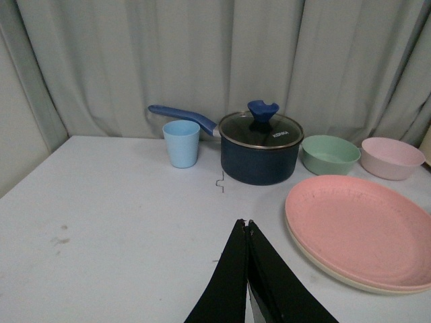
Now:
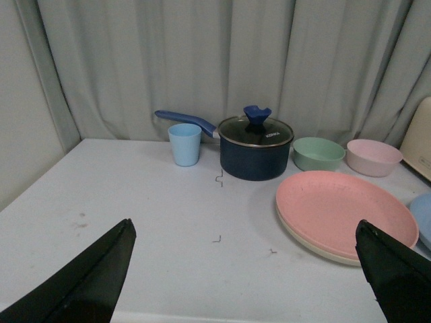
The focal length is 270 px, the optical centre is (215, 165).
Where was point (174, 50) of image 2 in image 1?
[169, 37]
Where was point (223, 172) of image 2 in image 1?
[224, 175]
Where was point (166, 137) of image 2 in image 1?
[161, 134]
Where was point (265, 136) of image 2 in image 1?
[272, 135]
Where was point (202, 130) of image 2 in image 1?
[201, 127]
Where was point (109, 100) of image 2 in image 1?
[97, 94]
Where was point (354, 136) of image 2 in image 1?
[369, 134]
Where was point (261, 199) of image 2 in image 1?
[267, 208]
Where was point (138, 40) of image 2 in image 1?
[127, 25]
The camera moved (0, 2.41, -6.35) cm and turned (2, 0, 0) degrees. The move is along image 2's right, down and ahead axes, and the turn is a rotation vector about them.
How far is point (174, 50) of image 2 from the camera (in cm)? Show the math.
Match in image 1: (169, 37)
Lens distortion: small
With the camera's turn undone = (169, 37) rotated by (-2, 0, 0) degrees = (170, 48)
Shift in x = 170 - 174 = -4 px, too small to triangulate
Depth ~ 58.4 cm
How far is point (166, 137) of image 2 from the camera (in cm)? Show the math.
Match in image 1: (161, 134)
Lens distortion: small
With the camera's turn undone = (161, 134) rotated by (-2, 0, 0) degrees = (161, 144)
Shift in y = 144 - 137 = 7 px, too small to triangulate
Depth ~ 73.8 cm
